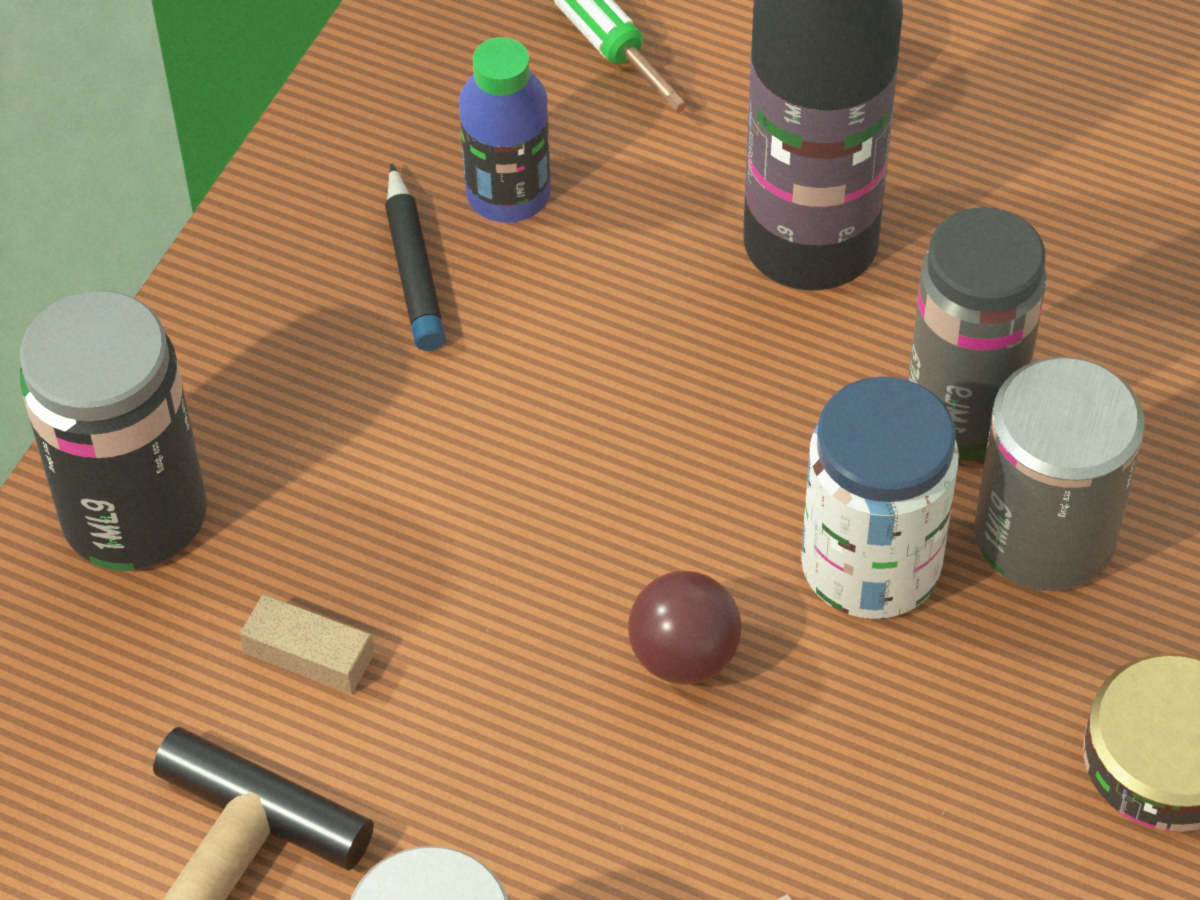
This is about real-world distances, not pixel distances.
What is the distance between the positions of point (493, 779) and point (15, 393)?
0.99 m

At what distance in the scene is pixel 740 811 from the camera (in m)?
1.48

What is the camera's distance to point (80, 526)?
1.53 meters

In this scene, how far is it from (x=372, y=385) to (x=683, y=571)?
228mm

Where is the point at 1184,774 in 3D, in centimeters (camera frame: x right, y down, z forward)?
(28.1, 15.6, 144.4)

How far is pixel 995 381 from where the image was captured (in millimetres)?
1529

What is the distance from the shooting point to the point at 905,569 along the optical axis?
1.50 metres

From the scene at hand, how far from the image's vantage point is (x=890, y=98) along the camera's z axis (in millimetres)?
1558

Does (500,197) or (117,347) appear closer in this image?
(117,347)

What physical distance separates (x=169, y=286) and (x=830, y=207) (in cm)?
36.9

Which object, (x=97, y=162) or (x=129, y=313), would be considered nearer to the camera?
(x=129, y=313)

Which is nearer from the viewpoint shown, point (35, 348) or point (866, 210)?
point (35, 348)

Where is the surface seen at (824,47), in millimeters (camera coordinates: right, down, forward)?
(112, -201, 1500)

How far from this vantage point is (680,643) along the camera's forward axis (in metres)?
1.47

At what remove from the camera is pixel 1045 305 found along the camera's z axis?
1.65 metres

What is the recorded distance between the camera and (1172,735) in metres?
1.46

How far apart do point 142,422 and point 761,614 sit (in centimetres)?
33.0
